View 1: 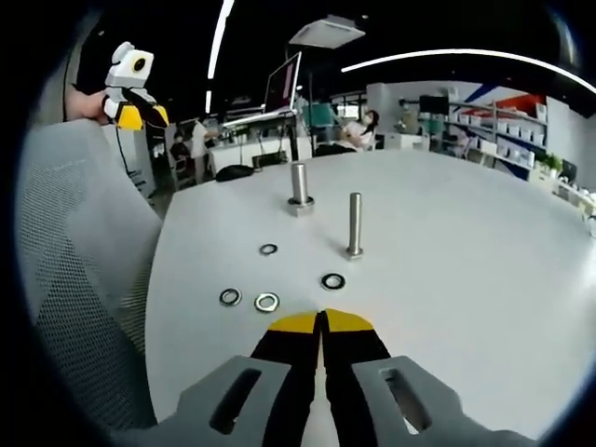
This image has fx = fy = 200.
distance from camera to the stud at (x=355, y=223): 15.4 centimetres
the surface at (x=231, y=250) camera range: 19.2 centimetres
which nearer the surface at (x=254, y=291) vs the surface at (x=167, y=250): the surface at (x=254, y=291)
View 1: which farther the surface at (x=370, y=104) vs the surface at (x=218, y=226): the surface at (x=370, y=104)
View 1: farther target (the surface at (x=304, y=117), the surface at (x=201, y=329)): the surface at (x=304, y=117)
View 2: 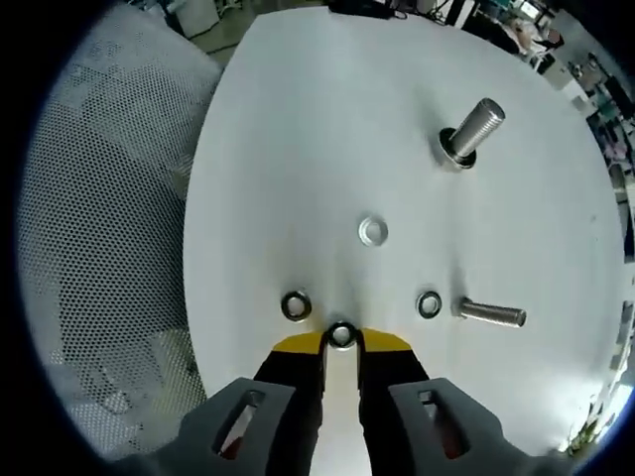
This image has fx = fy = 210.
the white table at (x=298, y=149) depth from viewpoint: 13.9 centimetres
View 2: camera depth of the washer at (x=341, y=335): 11.9 centimetres
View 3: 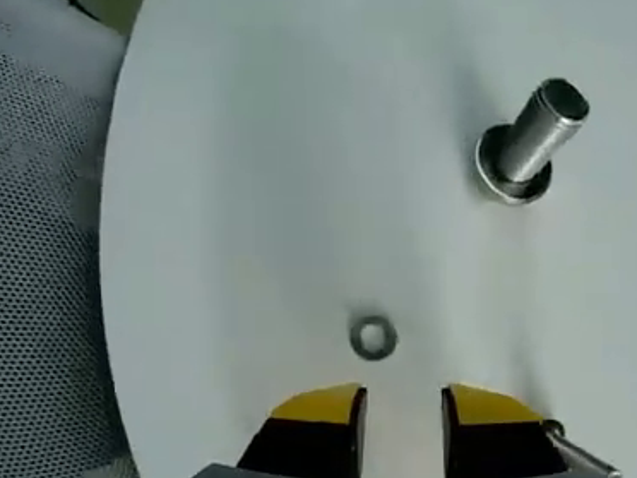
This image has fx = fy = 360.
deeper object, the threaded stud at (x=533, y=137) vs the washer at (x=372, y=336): the washer
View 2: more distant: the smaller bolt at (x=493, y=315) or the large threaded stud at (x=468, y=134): the large threaded stud
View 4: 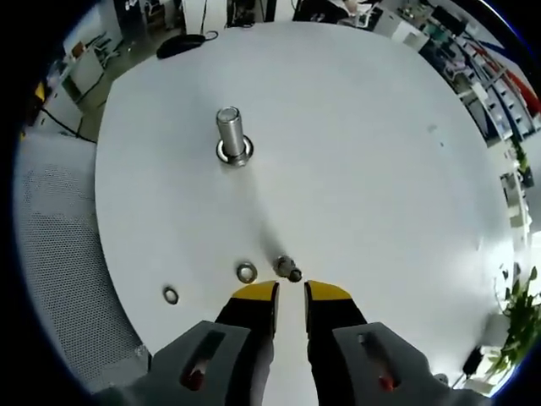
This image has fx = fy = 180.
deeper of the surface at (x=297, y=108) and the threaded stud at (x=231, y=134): the surface at (x=297, y=108)
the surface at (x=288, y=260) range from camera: 15.4 centimetres
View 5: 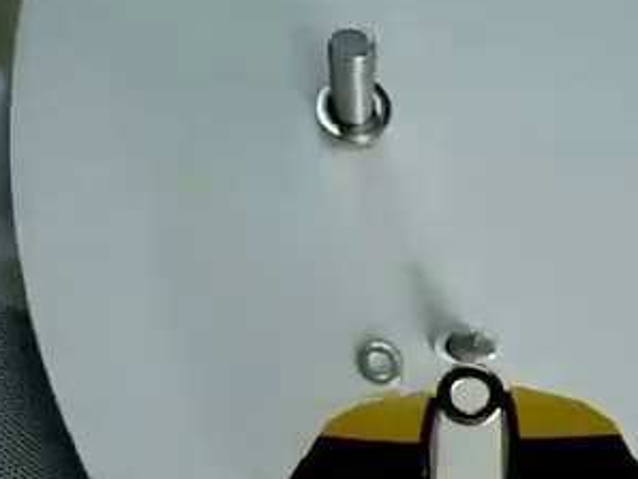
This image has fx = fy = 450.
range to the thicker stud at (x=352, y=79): 17.0 centimetres
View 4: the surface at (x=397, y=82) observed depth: 27.2 centimetres
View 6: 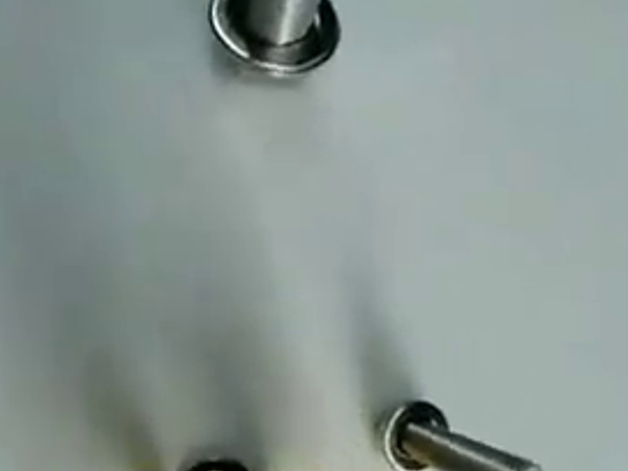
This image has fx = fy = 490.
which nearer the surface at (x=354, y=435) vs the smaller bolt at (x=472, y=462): the smaller bolt at (x=472, y=462)
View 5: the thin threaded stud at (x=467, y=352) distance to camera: 18.6 centimetres
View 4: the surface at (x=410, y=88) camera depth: 28.0 centimetres
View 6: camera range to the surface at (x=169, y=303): 11.9 centimetres
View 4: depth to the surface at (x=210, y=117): 18.2 centimetres
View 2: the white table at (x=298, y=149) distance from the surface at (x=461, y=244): 13.5 centimetres
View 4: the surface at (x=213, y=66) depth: 20.6 centimetres
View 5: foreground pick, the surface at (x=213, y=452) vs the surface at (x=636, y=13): the surface at (x=213, y=452)
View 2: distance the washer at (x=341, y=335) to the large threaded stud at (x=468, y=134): 15.2 centimetres
